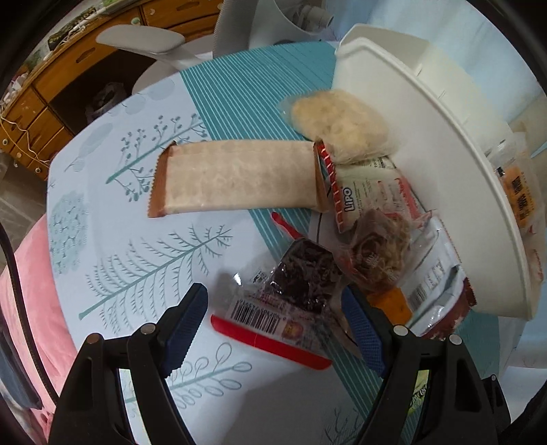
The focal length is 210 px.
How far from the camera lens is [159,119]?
0.16m

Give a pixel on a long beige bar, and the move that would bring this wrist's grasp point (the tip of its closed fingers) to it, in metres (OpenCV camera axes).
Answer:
[236,178], offset (-0.024, -0.071, 0.006)

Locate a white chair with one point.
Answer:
(160, 45)

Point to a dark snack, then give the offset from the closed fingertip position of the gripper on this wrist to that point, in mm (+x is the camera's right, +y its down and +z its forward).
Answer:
[293, 294], offset (13, 1, -13)

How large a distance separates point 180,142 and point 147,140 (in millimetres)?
37

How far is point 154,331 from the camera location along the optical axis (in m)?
0.07

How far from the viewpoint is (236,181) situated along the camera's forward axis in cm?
13.6

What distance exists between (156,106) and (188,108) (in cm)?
4.1

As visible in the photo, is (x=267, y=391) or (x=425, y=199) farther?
(x=425, y=199)

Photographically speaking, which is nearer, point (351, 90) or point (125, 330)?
point (125, 330)

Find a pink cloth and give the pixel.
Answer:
[30, 291]

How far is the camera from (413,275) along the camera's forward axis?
12.2cm

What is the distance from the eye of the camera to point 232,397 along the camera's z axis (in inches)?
4.42

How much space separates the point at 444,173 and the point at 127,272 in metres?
0.25

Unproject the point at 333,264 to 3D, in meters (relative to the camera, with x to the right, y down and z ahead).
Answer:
(0.035, 0.019, 0.119)

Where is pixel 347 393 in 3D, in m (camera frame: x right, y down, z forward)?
(0.057, 0.121, 0.117)

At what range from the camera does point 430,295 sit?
0.12 meters

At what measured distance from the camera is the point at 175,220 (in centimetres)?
14.0

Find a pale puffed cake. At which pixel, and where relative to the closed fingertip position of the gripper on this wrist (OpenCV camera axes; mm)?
(342,126), offset (48, -107, -5)

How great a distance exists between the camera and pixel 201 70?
0.18 metres

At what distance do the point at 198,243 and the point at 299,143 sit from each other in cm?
10.0
